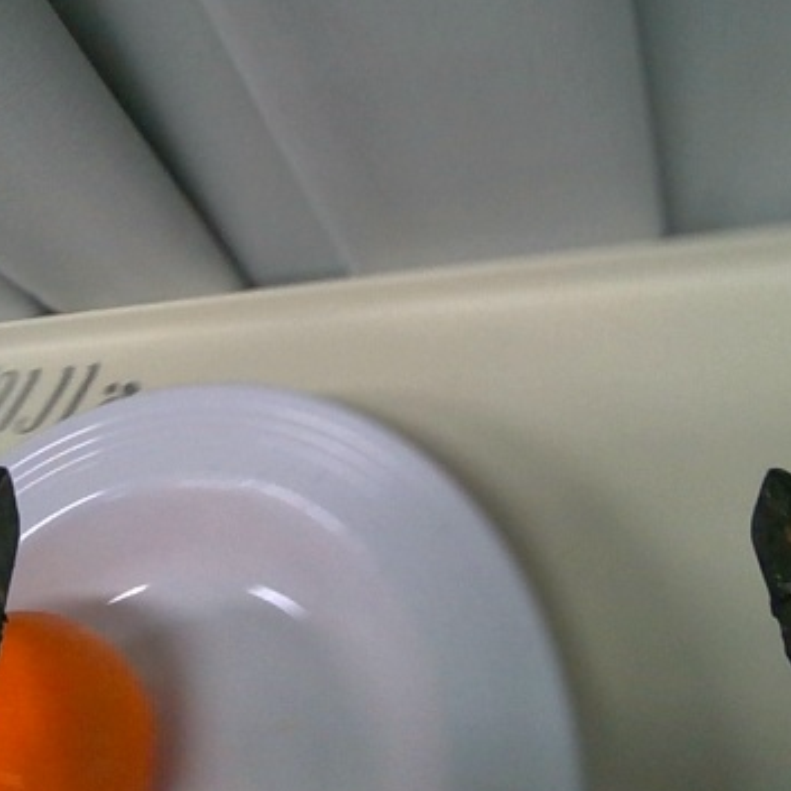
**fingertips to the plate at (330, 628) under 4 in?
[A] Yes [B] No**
B

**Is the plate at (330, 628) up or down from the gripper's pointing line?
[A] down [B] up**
A

